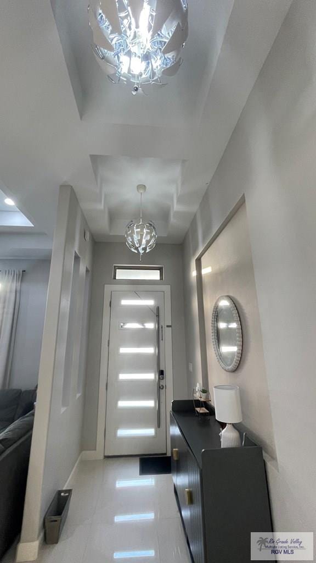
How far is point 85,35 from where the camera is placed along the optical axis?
1476 millimetres

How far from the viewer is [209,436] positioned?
1742 mm

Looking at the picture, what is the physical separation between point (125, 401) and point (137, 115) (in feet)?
11.1

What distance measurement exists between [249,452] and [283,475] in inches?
7.1

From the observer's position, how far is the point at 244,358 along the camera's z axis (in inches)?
66.7

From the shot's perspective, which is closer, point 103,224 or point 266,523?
point 266,523

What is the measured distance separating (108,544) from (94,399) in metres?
1.64

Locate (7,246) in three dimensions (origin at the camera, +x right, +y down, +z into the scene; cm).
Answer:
(-245, -57, 375)

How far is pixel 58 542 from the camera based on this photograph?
1.79 meters

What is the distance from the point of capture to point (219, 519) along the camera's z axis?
4.02 ft

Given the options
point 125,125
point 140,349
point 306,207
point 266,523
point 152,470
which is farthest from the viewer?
point 140,349

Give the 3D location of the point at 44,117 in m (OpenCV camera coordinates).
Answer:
(-0.84, -1.21, 1.71)

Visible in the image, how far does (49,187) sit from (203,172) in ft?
5.41

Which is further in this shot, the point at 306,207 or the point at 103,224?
the point at 103,224

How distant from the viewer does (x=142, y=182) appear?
2883mm

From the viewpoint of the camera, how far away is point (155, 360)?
349cm

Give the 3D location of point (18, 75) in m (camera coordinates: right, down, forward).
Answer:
(-0.86, -1.28, 1.43)

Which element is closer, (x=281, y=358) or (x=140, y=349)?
(x=281, y=358)

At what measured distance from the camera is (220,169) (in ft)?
7.03

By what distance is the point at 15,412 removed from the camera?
3.01m

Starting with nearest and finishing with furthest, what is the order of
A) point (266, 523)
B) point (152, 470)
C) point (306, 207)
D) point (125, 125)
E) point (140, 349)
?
point (306, 207) < point (266, 523) < point (125, 125) < point (152, 470) < point (140, 349)

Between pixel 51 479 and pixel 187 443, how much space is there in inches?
52.5

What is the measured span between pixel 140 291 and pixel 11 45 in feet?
9.52
